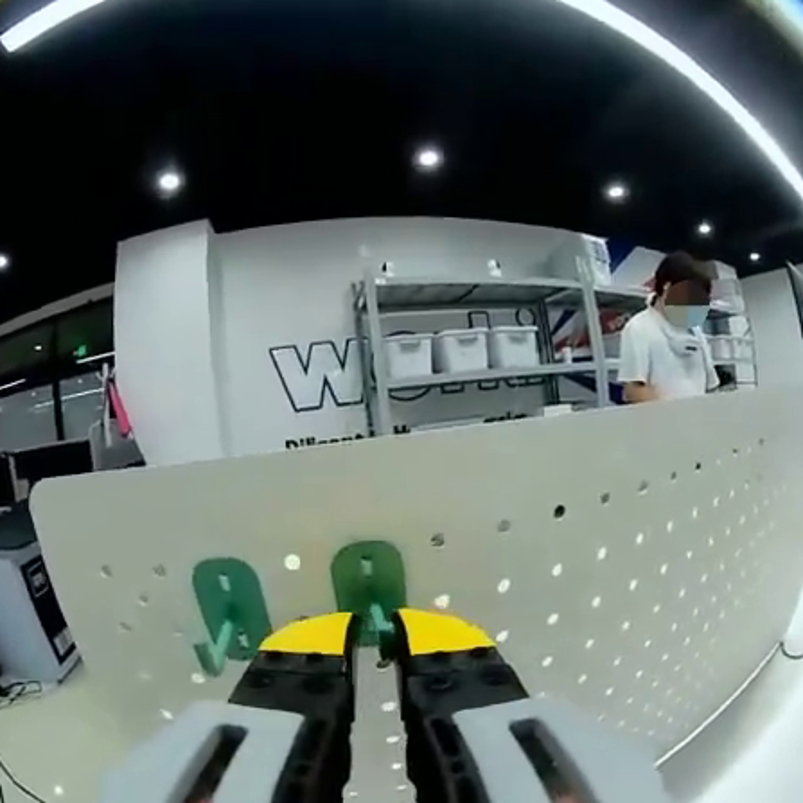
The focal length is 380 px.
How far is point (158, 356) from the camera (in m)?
2.12
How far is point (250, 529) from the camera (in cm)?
12.1
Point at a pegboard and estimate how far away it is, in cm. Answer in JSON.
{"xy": [591, 534], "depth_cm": 13.9}
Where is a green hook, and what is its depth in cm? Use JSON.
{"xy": [369, 584], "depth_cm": 12.4}
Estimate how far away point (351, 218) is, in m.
2.54
